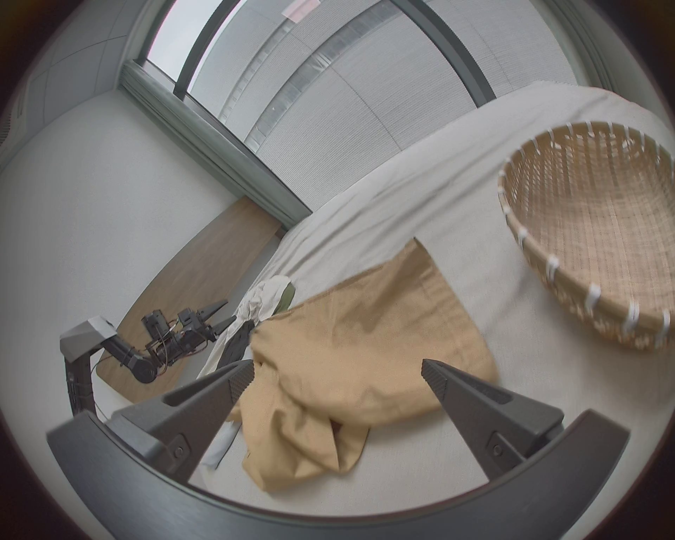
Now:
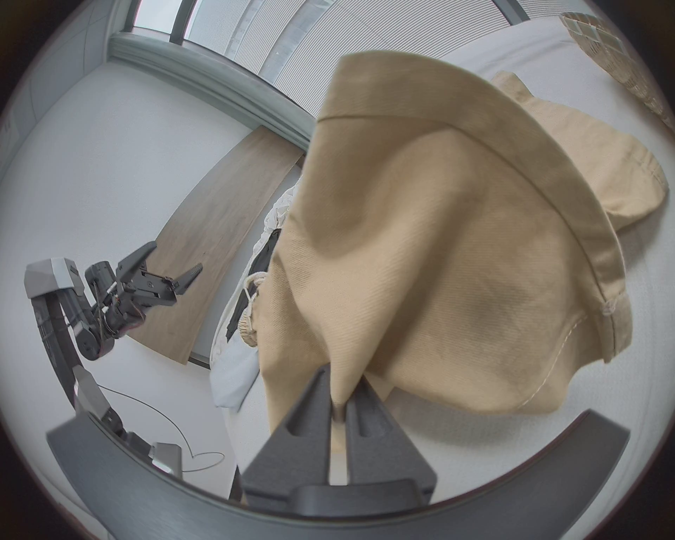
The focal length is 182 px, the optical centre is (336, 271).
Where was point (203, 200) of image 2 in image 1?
[185, 266]
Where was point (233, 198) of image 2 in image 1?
[213, 267]
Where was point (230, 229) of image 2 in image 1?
[207, 297]
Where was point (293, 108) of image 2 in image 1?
[274, 185]
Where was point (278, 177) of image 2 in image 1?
[256, 248]
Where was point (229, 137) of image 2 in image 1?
[215, 203]
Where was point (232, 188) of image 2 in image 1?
[213, 257]
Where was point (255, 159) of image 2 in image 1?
[236, 229]
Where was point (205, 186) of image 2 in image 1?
[188, 252]
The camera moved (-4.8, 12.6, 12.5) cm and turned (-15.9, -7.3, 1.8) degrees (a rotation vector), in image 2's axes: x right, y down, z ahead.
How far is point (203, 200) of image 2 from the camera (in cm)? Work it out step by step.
Match in image 1: (185, 266)
Lens distortion: too large to triangulate
Estimated depth ≈ 78.8 cm
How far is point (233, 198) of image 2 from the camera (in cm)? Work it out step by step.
Match in image 1: (213, 267)
Lens distortion: too large to triangulate
Estimated depth ≈ 88.2 cm
